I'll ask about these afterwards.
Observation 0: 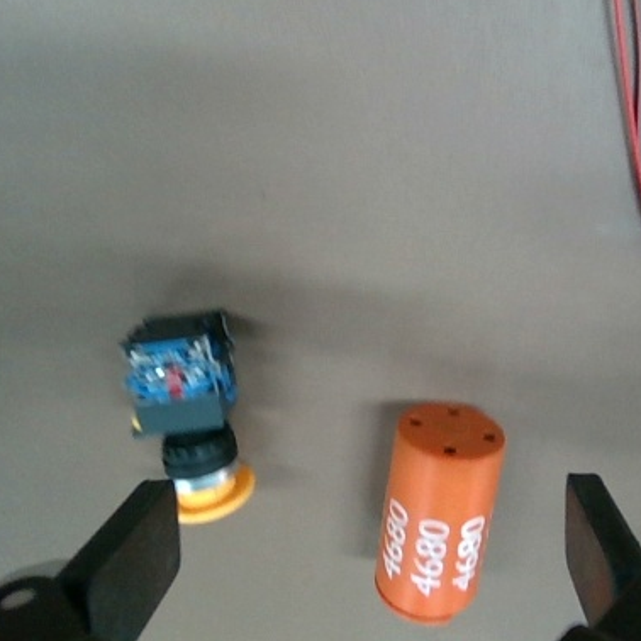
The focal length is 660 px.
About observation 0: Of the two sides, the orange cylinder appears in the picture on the right.
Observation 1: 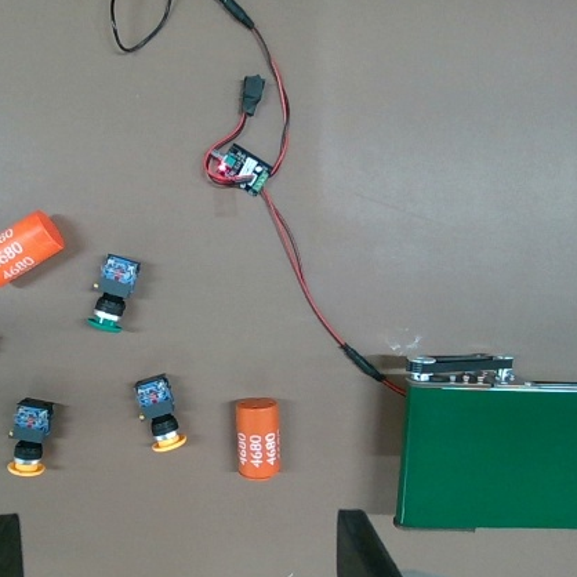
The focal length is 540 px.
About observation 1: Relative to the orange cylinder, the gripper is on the right.
